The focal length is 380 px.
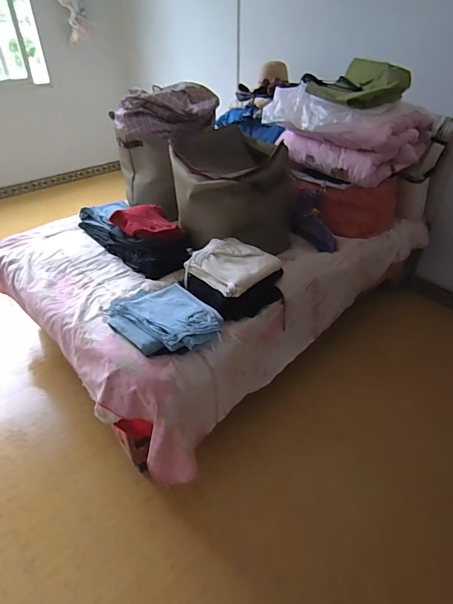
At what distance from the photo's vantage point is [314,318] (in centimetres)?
179.3

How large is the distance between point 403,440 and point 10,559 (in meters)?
1.675

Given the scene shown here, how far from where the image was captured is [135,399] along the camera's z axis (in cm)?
119.3

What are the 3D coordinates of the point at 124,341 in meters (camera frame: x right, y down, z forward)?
(-0.342, 0.132, 1.267)

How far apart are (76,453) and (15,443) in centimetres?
28.2

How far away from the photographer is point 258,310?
147.2 cm

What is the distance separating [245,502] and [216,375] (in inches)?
23.09

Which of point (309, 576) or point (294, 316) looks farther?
point (294, 316)

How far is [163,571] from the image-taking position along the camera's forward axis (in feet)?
4.112

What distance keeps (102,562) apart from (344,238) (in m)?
1.755

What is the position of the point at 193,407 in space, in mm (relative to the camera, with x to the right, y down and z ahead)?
(-113, 355, 1281)

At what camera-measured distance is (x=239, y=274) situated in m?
1.401

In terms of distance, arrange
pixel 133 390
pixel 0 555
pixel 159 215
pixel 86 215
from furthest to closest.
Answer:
pixel 86 215, pixel 159 215, pixel 0 555, pixel 133 390

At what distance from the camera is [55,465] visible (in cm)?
157.1

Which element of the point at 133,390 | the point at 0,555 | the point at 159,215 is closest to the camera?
the point at 133,390

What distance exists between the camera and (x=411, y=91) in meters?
2.398

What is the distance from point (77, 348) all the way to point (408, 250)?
71.41 inches

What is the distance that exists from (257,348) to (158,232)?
661 mm

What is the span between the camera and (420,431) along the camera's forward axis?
1832 millimetres

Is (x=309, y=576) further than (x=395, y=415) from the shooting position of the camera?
No

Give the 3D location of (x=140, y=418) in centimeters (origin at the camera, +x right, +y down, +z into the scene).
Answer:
(-27.4, 37.1, 120.6)

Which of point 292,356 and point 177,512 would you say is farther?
point 292,356

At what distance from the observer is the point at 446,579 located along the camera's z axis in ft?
4.088
